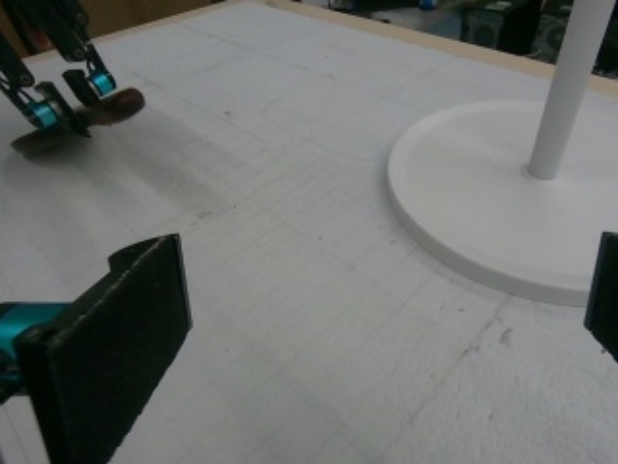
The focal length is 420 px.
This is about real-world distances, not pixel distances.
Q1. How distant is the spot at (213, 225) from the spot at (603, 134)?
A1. approximately 29.1 cm

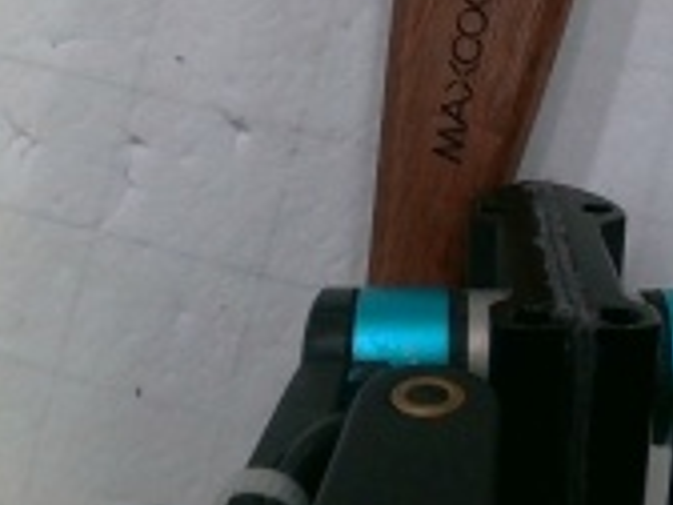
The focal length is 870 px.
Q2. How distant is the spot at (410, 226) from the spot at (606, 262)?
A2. approximately 2.3 cm

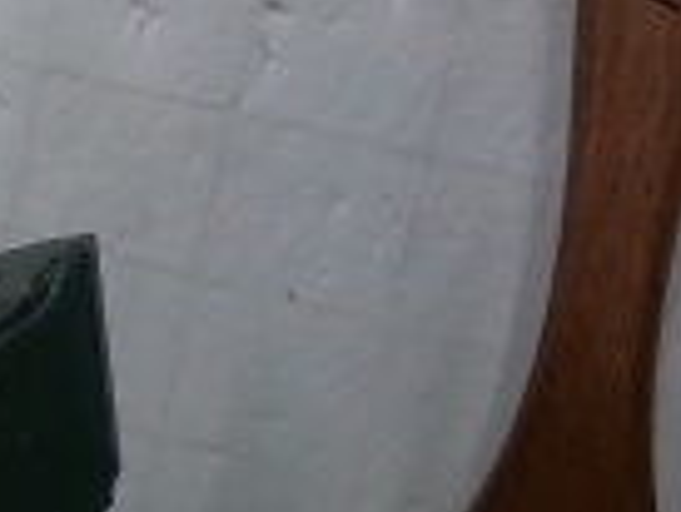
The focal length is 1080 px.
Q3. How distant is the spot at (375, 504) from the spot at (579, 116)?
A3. approximately 5.0 cm

